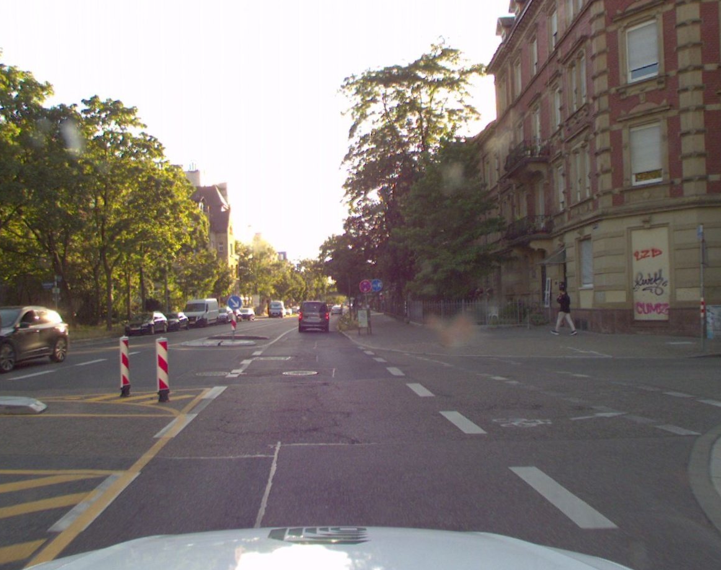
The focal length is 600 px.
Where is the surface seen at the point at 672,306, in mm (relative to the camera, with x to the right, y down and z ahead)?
(10301, 740, 21099)

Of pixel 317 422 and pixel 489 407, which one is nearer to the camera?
pixel 317 422

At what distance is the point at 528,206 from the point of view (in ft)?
108

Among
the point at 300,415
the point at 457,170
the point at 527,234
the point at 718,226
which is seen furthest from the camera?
the point at 457,170

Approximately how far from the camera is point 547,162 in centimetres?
2928

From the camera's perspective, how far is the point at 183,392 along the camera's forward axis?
9932 mm

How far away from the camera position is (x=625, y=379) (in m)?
11.4

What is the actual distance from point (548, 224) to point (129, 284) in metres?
36.2

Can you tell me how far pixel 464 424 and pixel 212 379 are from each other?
6.48 meters

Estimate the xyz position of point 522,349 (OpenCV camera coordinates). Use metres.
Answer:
(4.75, 1.92, 18.43)

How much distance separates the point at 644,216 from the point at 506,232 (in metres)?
16.0

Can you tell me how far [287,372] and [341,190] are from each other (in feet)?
117

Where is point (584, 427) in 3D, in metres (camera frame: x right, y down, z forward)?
(2.61, 1.67, 7.33)

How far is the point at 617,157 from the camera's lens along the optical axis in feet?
73.7

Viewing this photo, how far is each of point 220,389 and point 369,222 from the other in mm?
33265

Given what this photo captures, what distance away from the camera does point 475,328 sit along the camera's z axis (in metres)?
28.9

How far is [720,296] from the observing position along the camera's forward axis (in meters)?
20.5

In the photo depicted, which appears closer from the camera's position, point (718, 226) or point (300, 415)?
point (300, 415)

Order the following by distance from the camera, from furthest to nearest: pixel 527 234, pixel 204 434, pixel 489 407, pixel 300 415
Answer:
pixel 527 234, pixel 489 407, pixel 300 415, pixel 204 434

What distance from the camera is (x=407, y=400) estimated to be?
30.7 feet

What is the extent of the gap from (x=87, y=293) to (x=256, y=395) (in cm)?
4494

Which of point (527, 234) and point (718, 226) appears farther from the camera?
point (527, 234)

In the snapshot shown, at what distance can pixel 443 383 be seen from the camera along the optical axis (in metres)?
11.3
